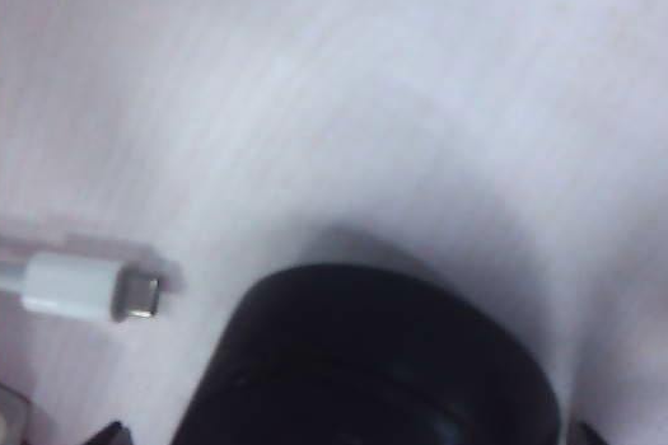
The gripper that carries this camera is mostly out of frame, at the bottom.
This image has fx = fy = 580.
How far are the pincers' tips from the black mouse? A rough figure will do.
About 0.02 metres
